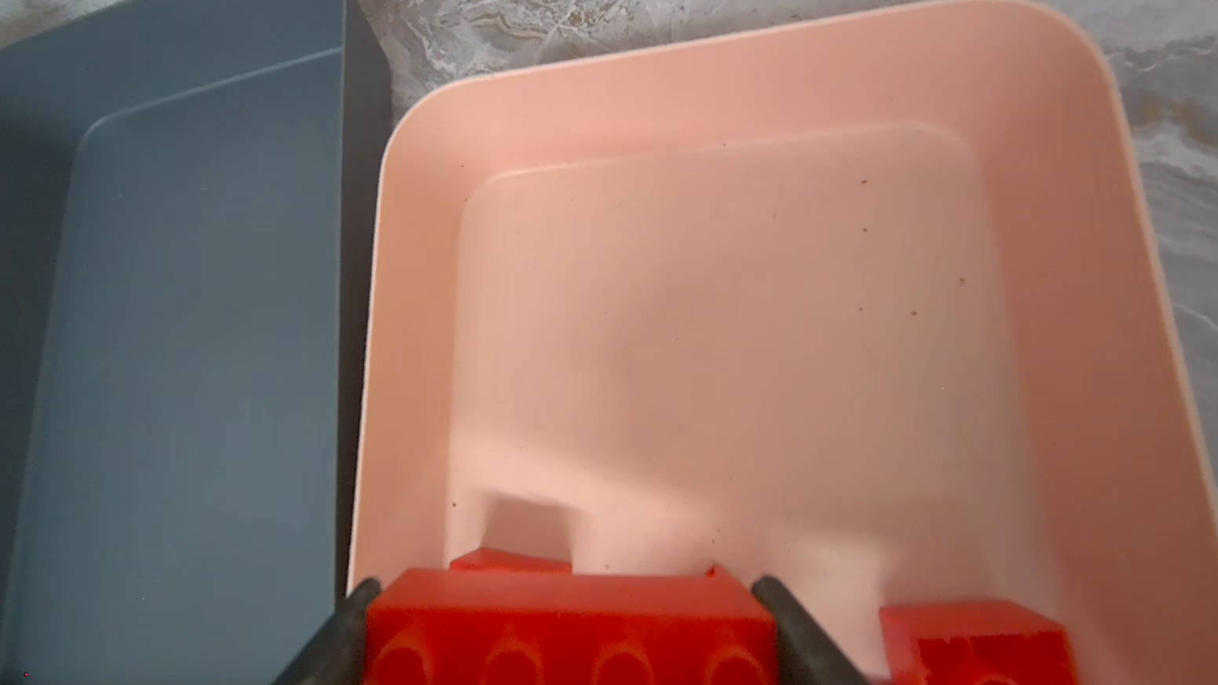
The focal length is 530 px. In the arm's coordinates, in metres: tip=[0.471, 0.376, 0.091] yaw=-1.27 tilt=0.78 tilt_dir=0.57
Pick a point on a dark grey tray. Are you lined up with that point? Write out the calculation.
Dark grey tray: pixel (103, 559)
Spot straight below the gripper: (560, 607)
Gap right in the image ≈ -0.199 m
Gap up in the image ≈ -0.008 m (as if seen from straight overhead; perspective puts the point's pixel above the landing spot)
Image right, in the arm's axes = (cos(yaw), sin(yaw)) = (cos(-1.27), sin(-1.27)) = (0.296, -0.955)
Image up, in the arm's axes = (-sin(yaw), cos(yaw)) = (0.955, 0.296)
Move = gap right * image right + gap up * image up = -0.199 * (0.296, -0.955) + (-0.008) * (0.955, 0.296) = (-0.067, 0.188) m
New position = tip + move = (0.471, 0.376) + (-0.067, 0.188) = (0.404, 0.564) m
Distance to move = sqrt((-0.067)^2 + 0.188^2) = 0.200 m
Lined up (within 0.02 m)? 0.200 >= 0.02, so no
